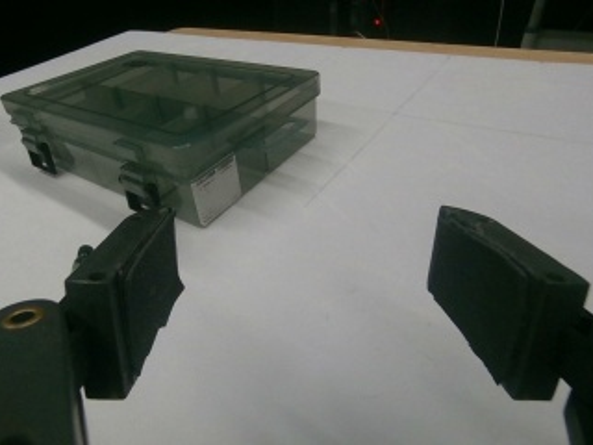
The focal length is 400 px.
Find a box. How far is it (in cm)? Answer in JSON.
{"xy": [210, 125], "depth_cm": 21.4}
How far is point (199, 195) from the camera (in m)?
0.213
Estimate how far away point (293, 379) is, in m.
0.151
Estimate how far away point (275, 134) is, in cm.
25.2
